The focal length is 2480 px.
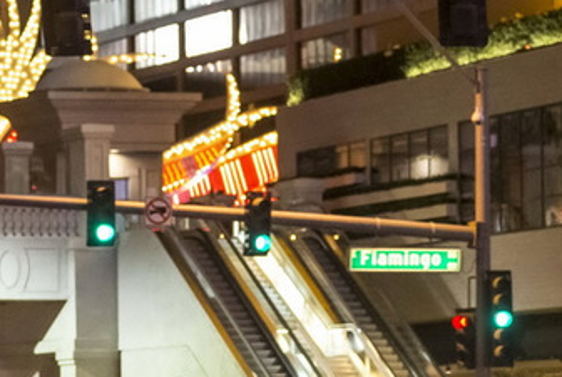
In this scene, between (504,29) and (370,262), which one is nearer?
(370,262)

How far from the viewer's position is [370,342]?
178ft

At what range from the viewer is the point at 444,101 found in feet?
194

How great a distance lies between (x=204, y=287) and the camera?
56845 mm

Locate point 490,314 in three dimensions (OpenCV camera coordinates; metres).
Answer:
(3.48, 2.08, 41.05)

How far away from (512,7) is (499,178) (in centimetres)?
913

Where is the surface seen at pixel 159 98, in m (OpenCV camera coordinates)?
(-3.11, -2.32, 63.99)

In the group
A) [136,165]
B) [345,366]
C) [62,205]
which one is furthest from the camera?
[136,165]

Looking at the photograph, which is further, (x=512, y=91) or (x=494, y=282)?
(x=512, y=91)

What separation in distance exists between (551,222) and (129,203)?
16.6m

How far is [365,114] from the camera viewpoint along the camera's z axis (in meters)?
62.7

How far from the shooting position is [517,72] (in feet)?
186

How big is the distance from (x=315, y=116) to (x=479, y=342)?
80.5ft

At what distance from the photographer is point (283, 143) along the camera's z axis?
66648 mm

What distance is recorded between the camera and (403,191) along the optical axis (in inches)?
2378

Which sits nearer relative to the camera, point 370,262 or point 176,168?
point 370,262

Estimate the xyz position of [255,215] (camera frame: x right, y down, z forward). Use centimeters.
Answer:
(-43, 44, 4088)

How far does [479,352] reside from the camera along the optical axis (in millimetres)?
41209

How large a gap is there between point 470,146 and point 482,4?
36.8m

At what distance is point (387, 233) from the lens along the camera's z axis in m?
42.7

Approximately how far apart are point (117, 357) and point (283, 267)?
6613mm

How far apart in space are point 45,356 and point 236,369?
40.2ft

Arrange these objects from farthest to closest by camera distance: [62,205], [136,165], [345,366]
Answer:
[136,165]
[345,366]
[62,205]
